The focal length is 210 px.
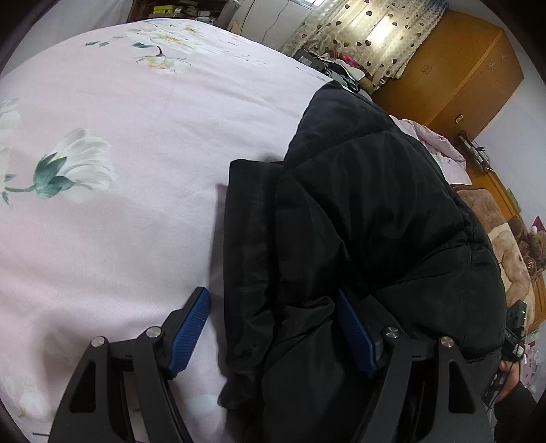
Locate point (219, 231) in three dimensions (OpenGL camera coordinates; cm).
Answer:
(-2.9, 0.1, -12.0)

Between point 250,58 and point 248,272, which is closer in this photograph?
point 248,272

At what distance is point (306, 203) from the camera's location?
0.292 ft

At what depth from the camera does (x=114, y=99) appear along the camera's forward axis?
11.6cm

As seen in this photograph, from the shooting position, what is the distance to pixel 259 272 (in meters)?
0.097

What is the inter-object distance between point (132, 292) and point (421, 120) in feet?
5.600

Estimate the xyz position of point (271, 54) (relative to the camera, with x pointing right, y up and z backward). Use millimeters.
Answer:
(5, 626, -531)

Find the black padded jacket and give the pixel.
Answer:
(369, 218)

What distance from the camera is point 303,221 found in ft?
0.294

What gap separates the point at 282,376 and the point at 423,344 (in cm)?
5.9

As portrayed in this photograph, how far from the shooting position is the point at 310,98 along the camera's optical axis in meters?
0.354

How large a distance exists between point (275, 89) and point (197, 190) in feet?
0.920

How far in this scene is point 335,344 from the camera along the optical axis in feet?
0.262

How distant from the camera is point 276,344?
0.276 feet

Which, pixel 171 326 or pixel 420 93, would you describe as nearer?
pixel 171 326

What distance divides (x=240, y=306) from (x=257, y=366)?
0.029 meters

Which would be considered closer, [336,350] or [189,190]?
[336,350]

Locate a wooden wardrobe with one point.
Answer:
(454, 75)

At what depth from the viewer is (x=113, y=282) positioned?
0.251 ft

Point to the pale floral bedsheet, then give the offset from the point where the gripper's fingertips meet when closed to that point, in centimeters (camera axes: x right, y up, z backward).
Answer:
[119,222], offset (-7.8, 4.1, 4.1)
